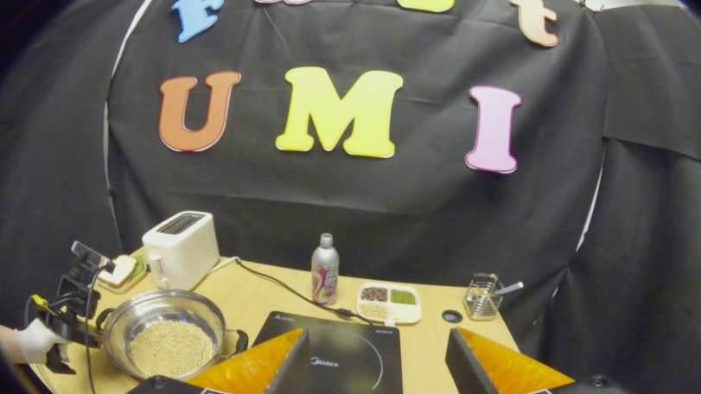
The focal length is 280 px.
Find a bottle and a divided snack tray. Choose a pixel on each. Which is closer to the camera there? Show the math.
Bottle: at (325, 257), depth ≈ 61.9 cm
Divided snack tray: at (386, 300), depth ≈ 69.0 cm
Depths: 61.9 < 69.0
Closer: bottle
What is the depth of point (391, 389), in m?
0.373
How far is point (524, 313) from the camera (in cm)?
95.4
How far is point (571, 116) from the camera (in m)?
0.708
